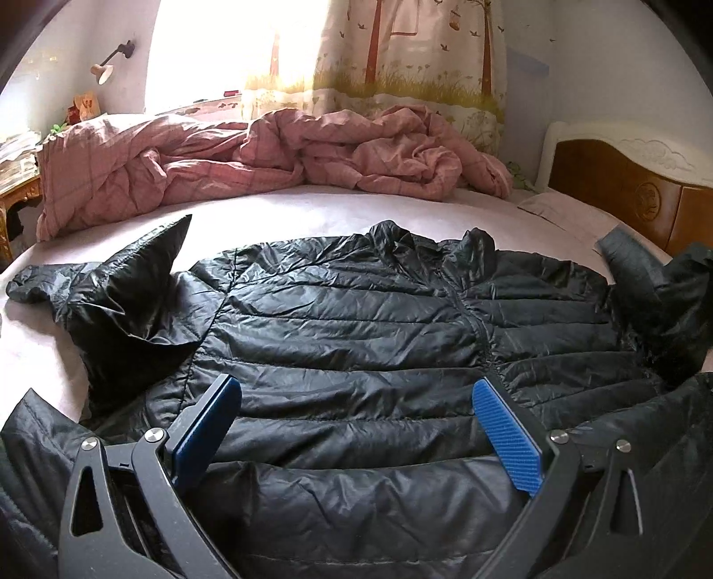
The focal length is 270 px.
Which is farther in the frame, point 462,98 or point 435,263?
point 462,98

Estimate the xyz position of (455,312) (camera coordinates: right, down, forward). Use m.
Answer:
(0.085, 0.013, 0.218)

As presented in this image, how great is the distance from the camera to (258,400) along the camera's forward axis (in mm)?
136

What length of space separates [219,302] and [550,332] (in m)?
0.289

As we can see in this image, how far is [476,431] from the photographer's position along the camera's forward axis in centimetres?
12.8

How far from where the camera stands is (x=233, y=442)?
0.112m

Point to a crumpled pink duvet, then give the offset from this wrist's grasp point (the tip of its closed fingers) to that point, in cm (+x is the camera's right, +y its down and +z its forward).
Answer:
[267,151], offset (-21.8, -40.1, 45.9)

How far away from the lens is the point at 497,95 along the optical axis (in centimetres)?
84.3

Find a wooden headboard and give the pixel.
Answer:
(624, 187)

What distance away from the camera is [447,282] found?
0.266 m

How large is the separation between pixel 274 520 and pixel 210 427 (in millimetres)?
49

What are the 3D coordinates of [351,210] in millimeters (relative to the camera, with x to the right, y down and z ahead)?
(-6, -163, 497)

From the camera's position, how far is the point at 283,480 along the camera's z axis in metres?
0.098

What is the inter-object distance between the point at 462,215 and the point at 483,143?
70.9 cm

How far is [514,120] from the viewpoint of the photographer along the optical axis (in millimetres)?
997

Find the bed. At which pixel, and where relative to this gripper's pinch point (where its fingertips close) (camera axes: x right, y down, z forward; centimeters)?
(311, 214), offset (-7.5, -18.2, 33.3)

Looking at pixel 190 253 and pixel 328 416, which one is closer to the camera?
pixel 328 416

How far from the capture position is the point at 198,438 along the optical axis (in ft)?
0.229

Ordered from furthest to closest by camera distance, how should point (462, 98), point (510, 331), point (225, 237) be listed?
point (462, 98) > point (225, 237) > point (510, 331)

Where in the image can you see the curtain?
[401, 53]

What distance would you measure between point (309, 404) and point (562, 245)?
2.095ft
